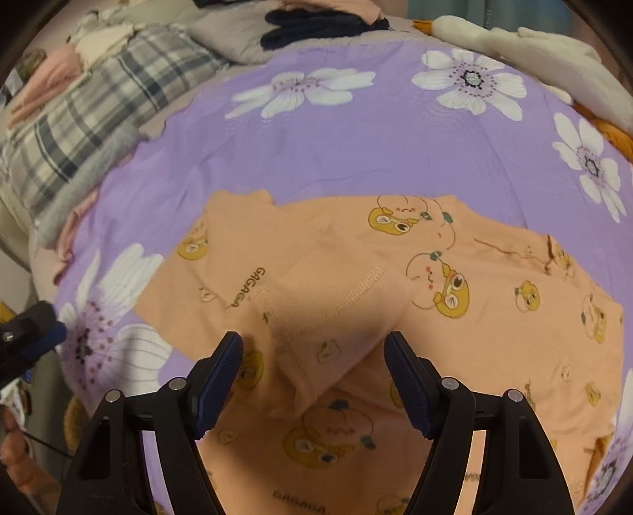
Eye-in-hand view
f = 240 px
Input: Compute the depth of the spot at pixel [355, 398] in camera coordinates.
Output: 11.8 cm
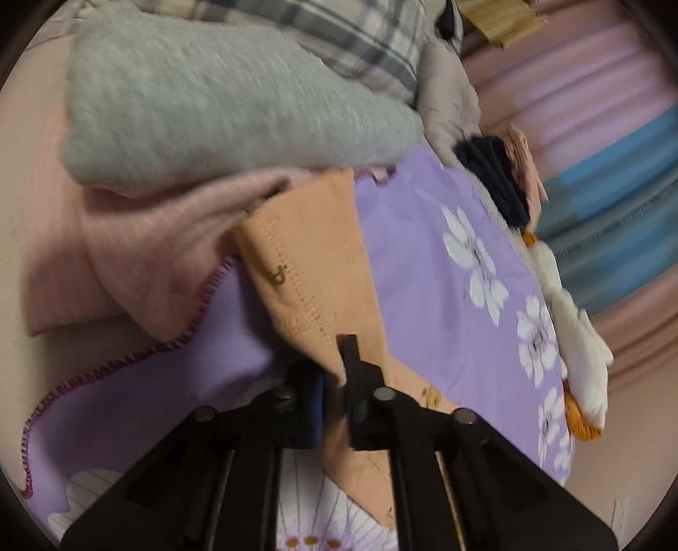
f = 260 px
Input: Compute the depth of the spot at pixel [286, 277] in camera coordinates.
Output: 8.4 cm
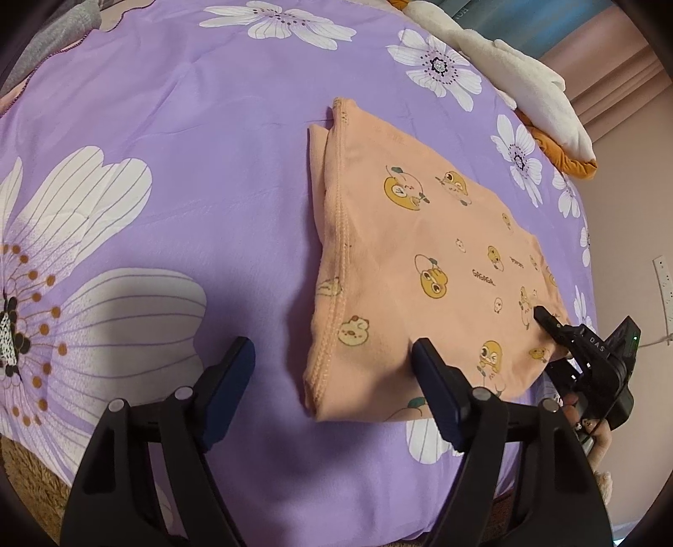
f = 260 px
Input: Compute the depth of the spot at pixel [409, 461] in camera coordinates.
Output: 11.8 cm
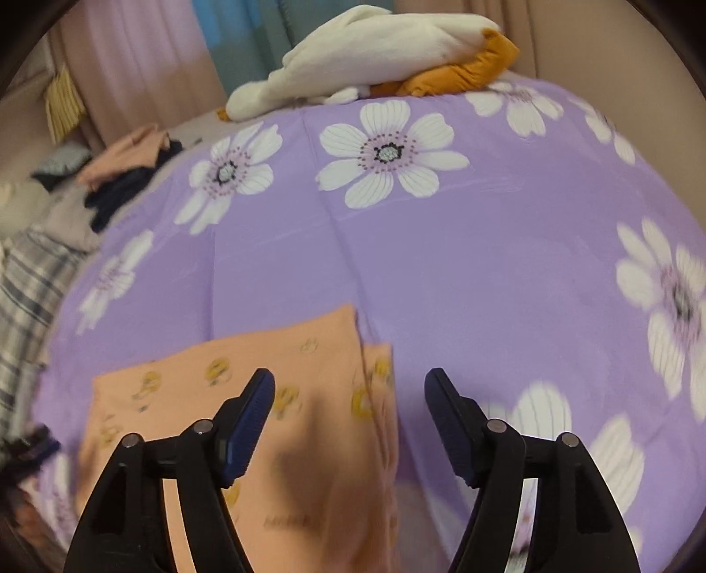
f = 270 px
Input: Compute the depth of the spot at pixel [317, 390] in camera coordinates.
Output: 17.8 cm
